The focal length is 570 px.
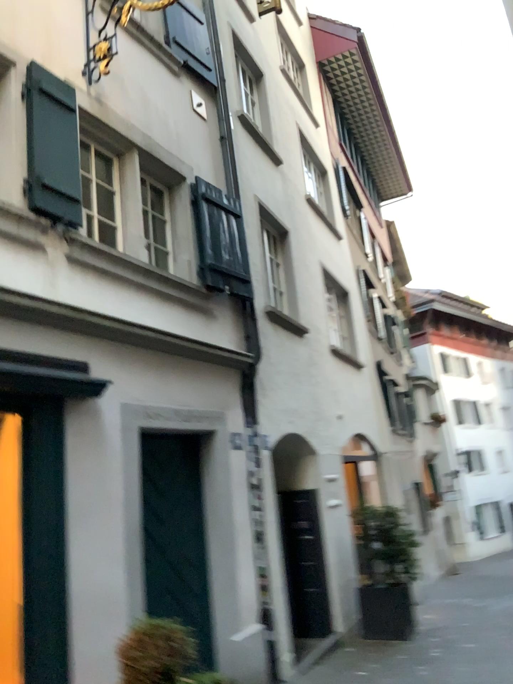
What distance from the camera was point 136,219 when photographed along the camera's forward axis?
16.4ft

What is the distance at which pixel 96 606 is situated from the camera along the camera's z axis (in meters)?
3.60

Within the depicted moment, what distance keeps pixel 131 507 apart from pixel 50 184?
7.58 feet

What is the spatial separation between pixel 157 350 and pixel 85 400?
0.95 meters

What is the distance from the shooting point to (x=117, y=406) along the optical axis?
4.12 m

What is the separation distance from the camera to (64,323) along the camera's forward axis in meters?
3.83

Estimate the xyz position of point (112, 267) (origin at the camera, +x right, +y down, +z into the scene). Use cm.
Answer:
(-110, -52, 440)

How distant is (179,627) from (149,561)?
760mm

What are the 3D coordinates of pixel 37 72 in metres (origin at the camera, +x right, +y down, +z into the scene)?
(-1.55, -1.86, 4.08)

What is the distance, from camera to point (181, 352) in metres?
4.94

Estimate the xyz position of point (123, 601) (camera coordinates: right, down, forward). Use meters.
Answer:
(-0.87, 1.76, 3.79)

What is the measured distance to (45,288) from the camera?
3740mm

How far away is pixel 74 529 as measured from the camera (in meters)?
3.58

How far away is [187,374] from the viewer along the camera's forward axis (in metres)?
4.96

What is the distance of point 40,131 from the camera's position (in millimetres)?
3969
